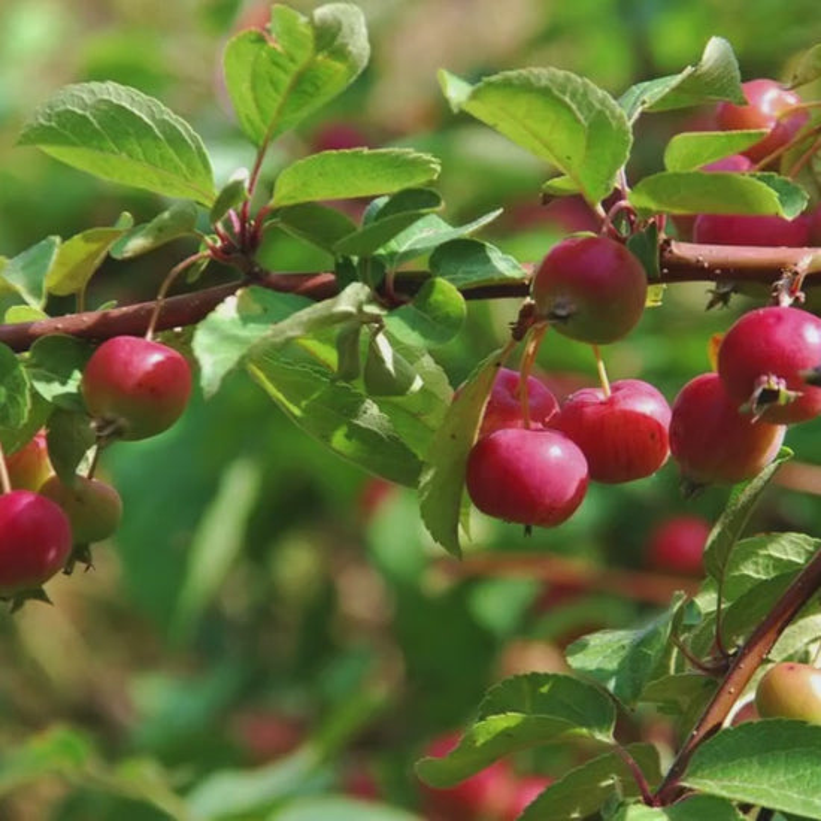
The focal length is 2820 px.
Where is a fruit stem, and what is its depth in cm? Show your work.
Position in the image: (529, 367)
Edge pixels: (524, 426), (539, 323)
Size in the image = sqrt((539 - 524)^2 + (426 - 323)^2) = 104 px
Real size ≈ 2.3 cm
Depth = focal length * real size / size in the image = 2820 * 2.3 / 104 = 62.4 cm
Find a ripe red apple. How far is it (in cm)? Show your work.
Position in the image: (618, 430)
Edge pixels: (562, 409), (669, 448)
Size in the image = sqrt((669 - 562)^2 + (448 - 409)^2) = 114 px
Real size ≈ 2.5 cm
Depth = focal length * real size / size in the image = 2820 * 2.5 / 114 = 61.8 cm
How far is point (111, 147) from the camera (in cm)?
60.3
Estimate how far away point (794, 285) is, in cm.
59.3
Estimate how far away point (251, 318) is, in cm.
56.6
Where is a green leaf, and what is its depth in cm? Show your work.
Position in the image: (456, 454)
Edge pixels: (433, 538), (494, 351)
Size in the image = sqrt((494 - 433)^2 + (538 - 351)^2) = 197 px
Real size ≈ 4.3 cm
Depth = focal length * real size / size in the image = 2820 * 4.3 / 197 = 61.6 cm
